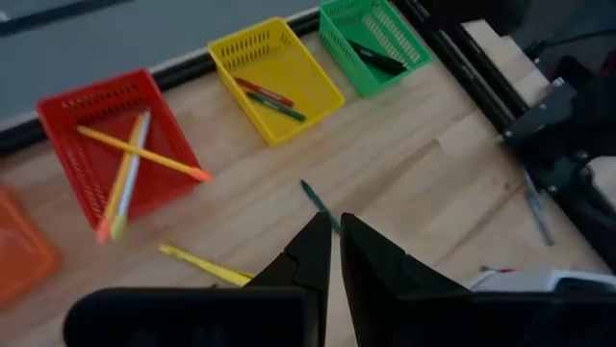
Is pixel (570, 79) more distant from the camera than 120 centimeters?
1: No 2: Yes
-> 2
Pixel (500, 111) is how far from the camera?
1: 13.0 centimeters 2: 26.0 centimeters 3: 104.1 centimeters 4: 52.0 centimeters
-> 4
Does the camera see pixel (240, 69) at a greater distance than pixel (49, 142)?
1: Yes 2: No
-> 1
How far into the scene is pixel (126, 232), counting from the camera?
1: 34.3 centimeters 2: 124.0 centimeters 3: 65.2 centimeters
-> 1
